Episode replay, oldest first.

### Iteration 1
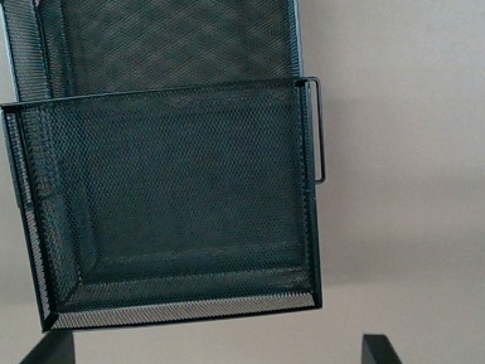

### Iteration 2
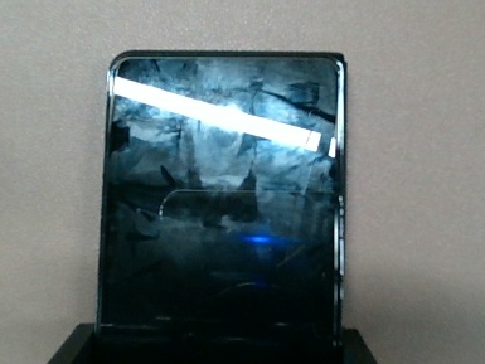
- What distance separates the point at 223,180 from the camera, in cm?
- 14.3 centimeters.
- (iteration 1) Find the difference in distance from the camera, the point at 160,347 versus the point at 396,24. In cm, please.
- 8.1 centimeters.
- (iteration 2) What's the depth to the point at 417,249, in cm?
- 14.9 centimeters.
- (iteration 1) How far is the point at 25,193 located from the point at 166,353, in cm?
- 28.4 centimeters.
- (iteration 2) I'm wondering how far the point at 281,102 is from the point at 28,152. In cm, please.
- 8.2 centimeters.
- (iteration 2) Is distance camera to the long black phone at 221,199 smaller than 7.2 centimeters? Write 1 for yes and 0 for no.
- 0
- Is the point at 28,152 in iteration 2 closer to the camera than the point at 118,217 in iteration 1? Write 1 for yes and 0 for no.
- 1
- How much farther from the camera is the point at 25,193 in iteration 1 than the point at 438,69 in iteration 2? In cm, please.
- 27.5 centimeters.
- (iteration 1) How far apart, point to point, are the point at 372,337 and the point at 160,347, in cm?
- 50.0 centimeters.
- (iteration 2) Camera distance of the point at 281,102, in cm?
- 14.3 centimeters.
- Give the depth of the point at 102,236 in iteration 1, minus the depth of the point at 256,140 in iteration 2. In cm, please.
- 42.6 centimeters.
